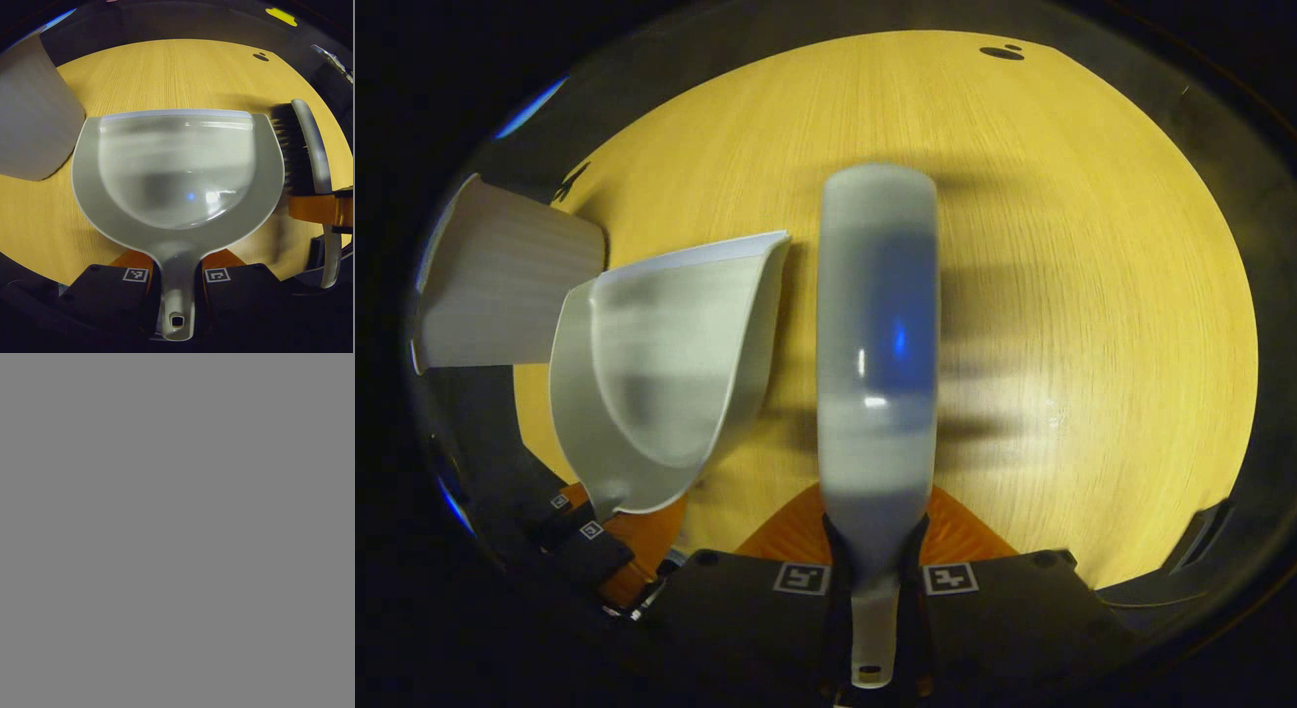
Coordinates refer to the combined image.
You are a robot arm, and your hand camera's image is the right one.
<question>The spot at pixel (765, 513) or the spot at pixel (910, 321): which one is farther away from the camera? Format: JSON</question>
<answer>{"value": "spot at pixel (765, 513)"}</answer>
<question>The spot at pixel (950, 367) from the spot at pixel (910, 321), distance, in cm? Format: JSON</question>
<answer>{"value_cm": 7.8}</answer>
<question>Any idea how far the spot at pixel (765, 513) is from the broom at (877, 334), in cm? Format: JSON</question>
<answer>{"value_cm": 17.5}</answer>
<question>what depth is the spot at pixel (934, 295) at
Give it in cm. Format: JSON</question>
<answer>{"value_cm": 8.6}</answer>
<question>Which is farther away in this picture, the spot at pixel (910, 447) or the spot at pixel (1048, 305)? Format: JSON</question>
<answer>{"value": "spot at pixel (1048, 305)"}</answer>
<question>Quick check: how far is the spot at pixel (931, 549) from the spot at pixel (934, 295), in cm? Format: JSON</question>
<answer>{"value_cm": 8.9}</answer>
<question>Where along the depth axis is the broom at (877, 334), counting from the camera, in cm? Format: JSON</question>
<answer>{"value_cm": 8.2}</answer>
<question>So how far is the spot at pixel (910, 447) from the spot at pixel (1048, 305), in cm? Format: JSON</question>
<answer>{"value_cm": 11.5}</answer>
